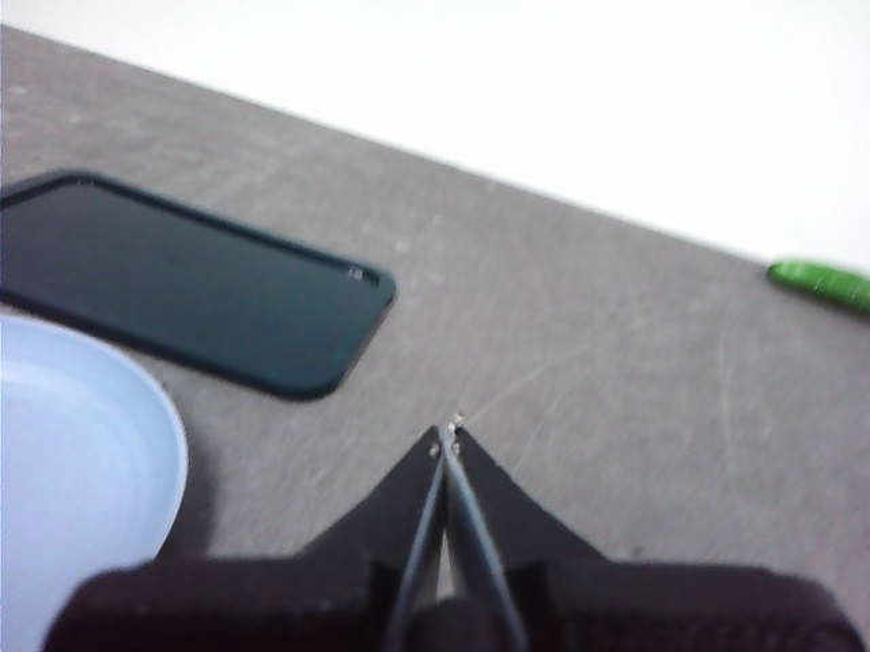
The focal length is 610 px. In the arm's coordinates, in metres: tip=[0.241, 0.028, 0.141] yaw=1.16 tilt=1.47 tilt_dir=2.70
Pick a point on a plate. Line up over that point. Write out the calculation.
Plate: at (91, 431)
Going straight down, the gripper lands: below the picture
Gap right in the picture ~ -0.123 m
Gap up in the picture ~ 0.124 m
Picture right, in the arm's axes = (cos(yaw), sin(yaw)) = (cos(1.16), sin(1.16)) = (0.399, 0.917)
Picture up, in the arm's axes = (-sin(yaw), cos(yaw)) = (-0.917, 0.399)
Move = gap right * picture right + gap up * picture up = -0.123 * (0.399, 0.917) + 0.124 * (-0.917, 0.399) = (-0.163, -0.063) m
New position = tip + move = (0.241, 0.028) + (-0.163, -0.063) = (0.078, -0.035) m
Length of the move = sqrt((-0.163)**2 + (-0.063)**2) = 0.175 m
Lined up to begin with (within 0.02 m)? 0.175 >= 0.02, so no
